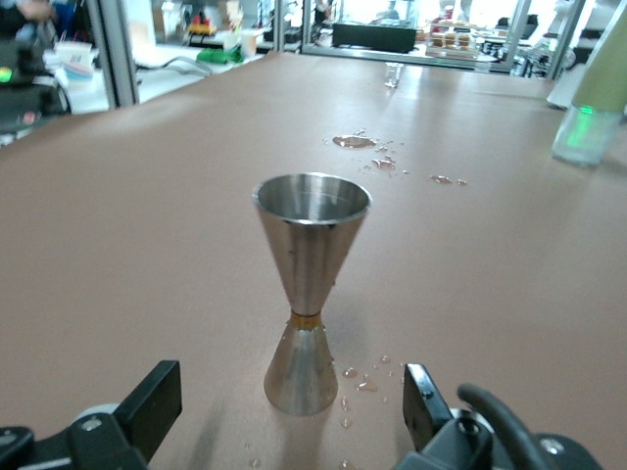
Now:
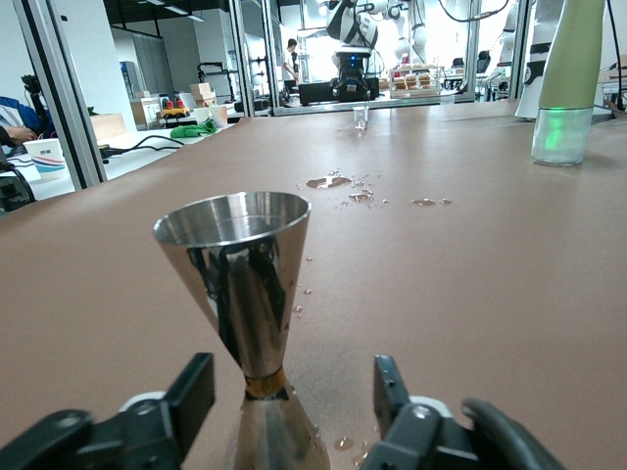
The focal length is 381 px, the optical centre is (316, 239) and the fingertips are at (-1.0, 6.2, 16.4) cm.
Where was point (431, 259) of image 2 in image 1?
[439, 237]
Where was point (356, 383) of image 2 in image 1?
[363, 330]
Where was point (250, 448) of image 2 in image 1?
[285, 364]
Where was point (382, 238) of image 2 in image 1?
[398, 209]
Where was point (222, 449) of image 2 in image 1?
[255, 362]
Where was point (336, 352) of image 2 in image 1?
[349, 303]
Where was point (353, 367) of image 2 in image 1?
[361, 318]
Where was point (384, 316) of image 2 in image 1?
[392, 280]
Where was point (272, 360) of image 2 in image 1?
[316, 305]
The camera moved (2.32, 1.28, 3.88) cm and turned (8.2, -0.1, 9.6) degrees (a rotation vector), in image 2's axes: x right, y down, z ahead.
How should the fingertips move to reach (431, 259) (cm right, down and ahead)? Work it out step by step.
In image 1: (439, 237)
Lens distortion: small
With the camera's turn undone = (439, 237) rotated by (-8.2, 0.1, -9.6) degrees = (443, 271)
Disparity in x = 443 − 431 = 12 px
Pixels from centre = 443 − 316 = 127 px
Depth = (focal length × move right − pixels from centre × move ahead) / disparity = (381 × 2.32 − 127 × 3.88) / 12 = (883.92 − 492.76) / 12 = 391.16 / 12 = 32.6 cm
Right of the camera = (x − centre x) × depth / focal length = (431 − 316) × 32.6 / 381 = 9.8 cm
Down from the camera = (y − centre y) × depth / focal length = (259 − 239) × 32.6 / 381 = 1.7 cm
From the fingertips = (right, down, depth) − fingertips = (9.8, 1.7, 32.6) − (-1.0, 6.2, 16.4) = (10.8, -4.5, 16.2) cm
Between the fingers? no
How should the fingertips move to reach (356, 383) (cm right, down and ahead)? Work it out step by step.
In image 1: (363, 330)
Lens distortion: small
With the camera's turn undone = (363, 330) rotated by (-8.2, 0.1, -9.6) degrees = (386, 380)
Disparity in x = 386 − 356 = 30 px
Pixels from centre = 386 − 316 = 70 px
Depth = (focal length × move right − pixels from centre × move ahead) / disparity = (381 × 2.32 − 70 × 3.88) / 30 = (883.92 − 271.6) / 30 = 612.32 / 30 = 20.4 cm
Right of the camera = (x − centre x) × depth / focal length = (356 − 316) × 20.4 / 381 = 2.1 cm
Down from the camera = (y − centre y) × depth / focal length = (383 − 239) × 20.4 / 381 = 7.7 cm
From the fingertips = (right, down, depth) − fingertips = (2.1, 7.7, 20.4) − (-1.0, 6.2, 16.4) = (3.1, 1.5, 4.0) cm
Between the fingers? no
